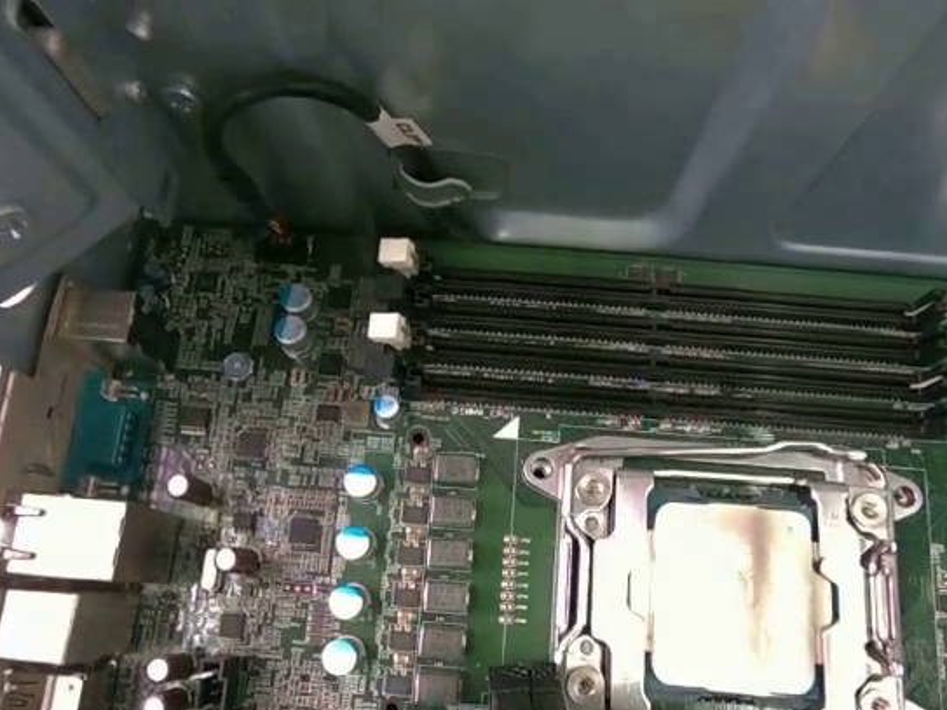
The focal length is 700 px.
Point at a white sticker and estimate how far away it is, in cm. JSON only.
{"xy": [396, 131], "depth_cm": 15.3}
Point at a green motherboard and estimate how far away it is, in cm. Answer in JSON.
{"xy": [276, 433], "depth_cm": 17.9}
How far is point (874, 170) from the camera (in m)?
0.15
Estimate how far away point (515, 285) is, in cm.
18.8
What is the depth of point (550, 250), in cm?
19.2
